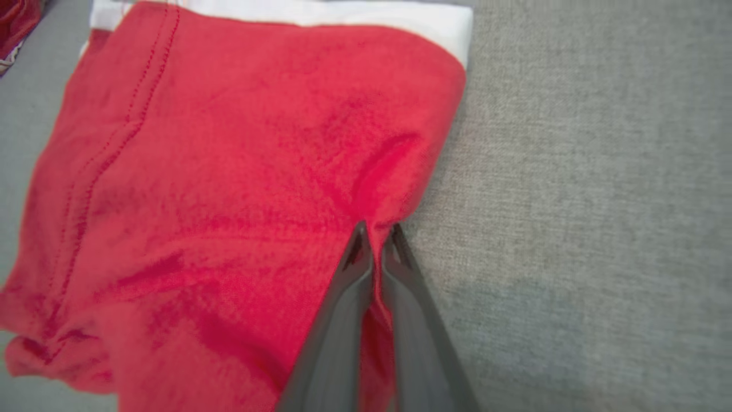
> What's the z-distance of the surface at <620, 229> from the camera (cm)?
8.5
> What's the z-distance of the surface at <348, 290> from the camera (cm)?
7.1
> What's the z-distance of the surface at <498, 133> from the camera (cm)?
10.3
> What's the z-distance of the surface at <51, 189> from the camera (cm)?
13.1
